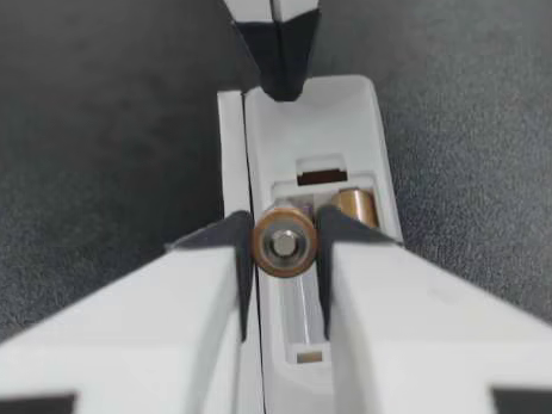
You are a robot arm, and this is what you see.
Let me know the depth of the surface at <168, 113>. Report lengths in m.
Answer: 0.294 m
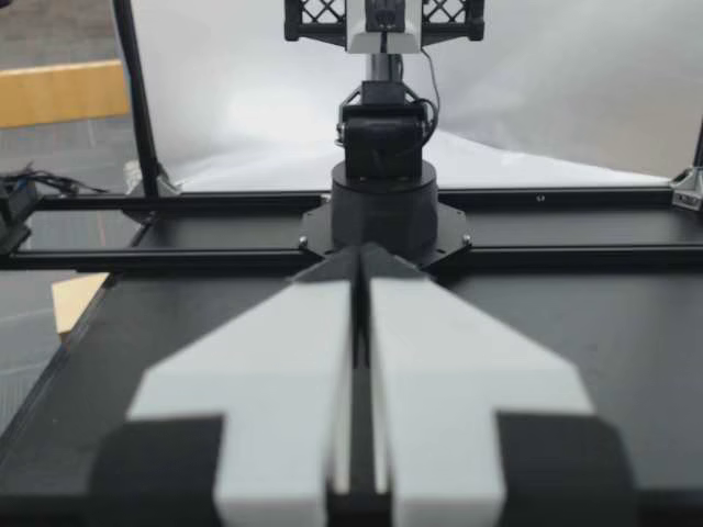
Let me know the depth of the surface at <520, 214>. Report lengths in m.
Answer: 0.802 m
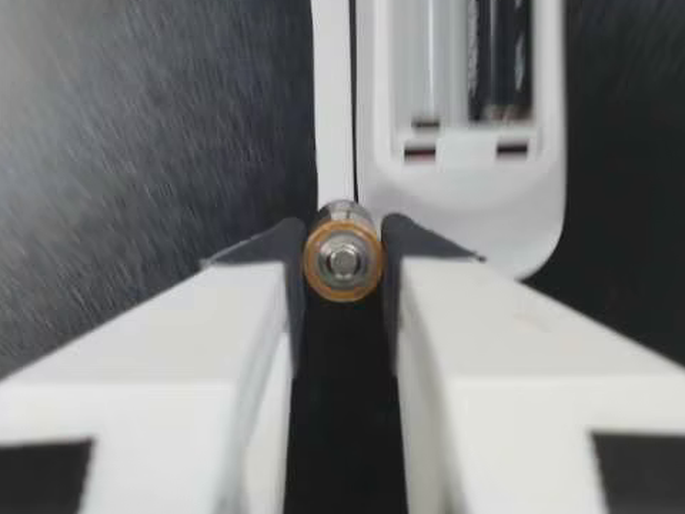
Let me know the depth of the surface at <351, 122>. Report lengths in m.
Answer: 0.222 m
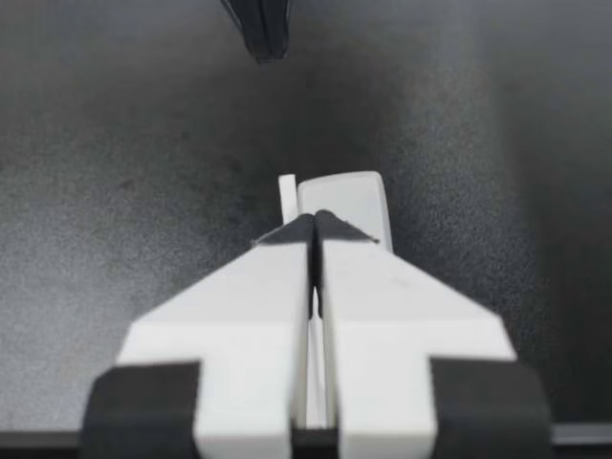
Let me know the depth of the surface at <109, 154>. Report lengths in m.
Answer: 0.379 m
